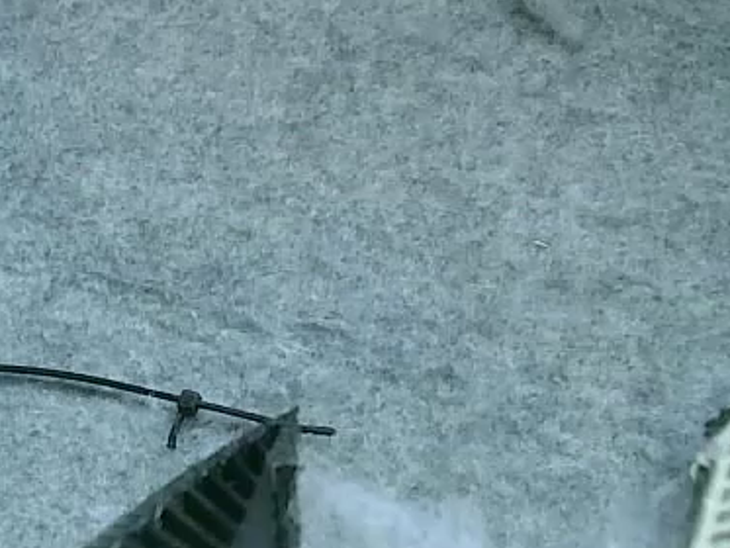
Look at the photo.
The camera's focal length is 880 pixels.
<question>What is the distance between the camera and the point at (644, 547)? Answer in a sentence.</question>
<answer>From the lens, the point at (644, 547) is about 18.9 centimetres away.</answer>
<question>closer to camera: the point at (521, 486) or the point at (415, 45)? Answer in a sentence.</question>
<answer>Between the point at (415, 45) and the point at (521, 486), the nearer to the camera turns out to be the point at (521, 486).</answer>
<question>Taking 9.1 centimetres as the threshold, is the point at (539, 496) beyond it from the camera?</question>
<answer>Yes</answer>
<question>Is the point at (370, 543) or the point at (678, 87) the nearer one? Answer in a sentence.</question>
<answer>For the point at (370, 543) versus the point at (678, 87), closer to the camera is the point at (370, 543).</answer>
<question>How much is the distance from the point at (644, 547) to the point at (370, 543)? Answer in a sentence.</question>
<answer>The distance separating the point at (644, 547) and the point at (370, 543) is roughly 5.8 centimetres.</answer>
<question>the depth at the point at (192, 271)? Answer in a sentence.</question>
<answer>From the look of it, the point at (192, 271) is 21.7 centimetres from the camera.</answer>
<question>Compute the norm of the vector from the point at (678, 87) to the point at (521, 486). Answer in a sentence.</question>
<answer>The estimated distance from the point at (521, 486) to the point at (678, 87) is 11.1 centimetres.</answer>
